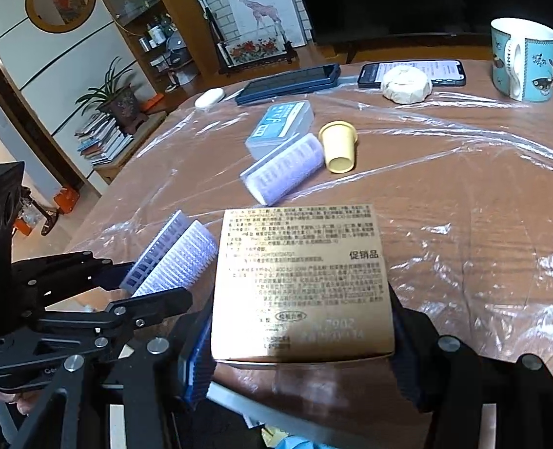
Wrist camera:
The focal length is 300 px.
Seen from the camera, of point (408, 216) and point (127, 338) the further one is point (408, 216).
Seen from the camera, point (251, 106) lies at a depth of 435 mm.
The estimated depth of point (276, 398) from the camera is 169 mm.
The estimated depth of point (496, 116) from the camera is 238 mm.
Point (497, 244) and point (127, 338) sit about 240 mm from each other.
